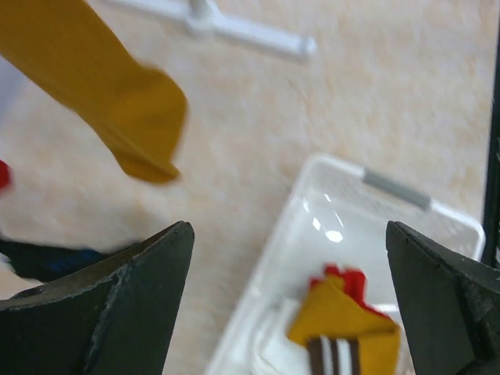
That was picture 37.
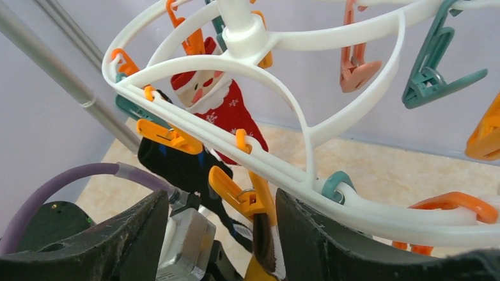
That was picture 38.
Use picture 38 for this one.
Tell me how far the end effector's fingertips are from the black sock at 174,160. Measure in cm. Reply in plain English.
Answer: Estimated at 11.3 cm.
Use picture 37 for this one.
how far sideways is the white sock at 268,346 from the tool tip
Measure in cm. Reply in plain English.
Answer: Just about 2.2 cm to the left.
